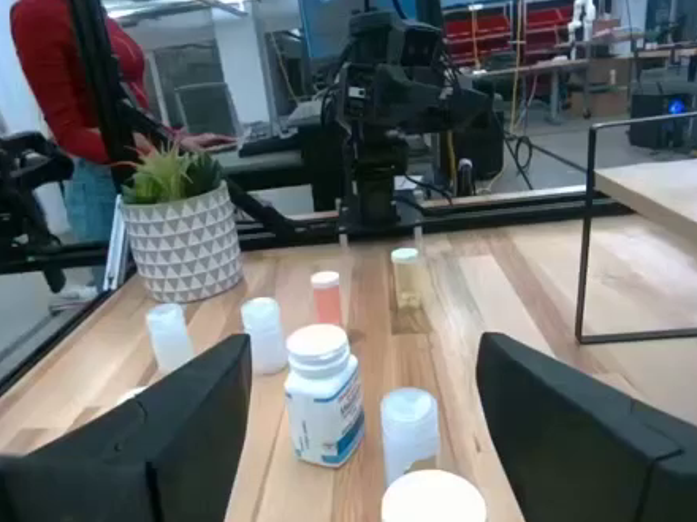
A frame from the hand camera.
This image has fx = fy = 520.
Which sits in front relative to the camera, the spot at (127, 323) or the spot at (350, 506)? -> the spot at (350, 506)
How long would a straight line from the spot at (350, 506) to the spot at (510, 472) be? -> approx. 239 millimeters
Estimate depth: the spot at (163, 263). -> approx. 597 millimeters
Which object, the spot at (558, 43) or the spot at (510, 472), has more distance to the camera? -> the spot at (558, 43)
The spot at (251, 184) or the spot at (460, 234), which one's closer? -> the spot at (460, 234)
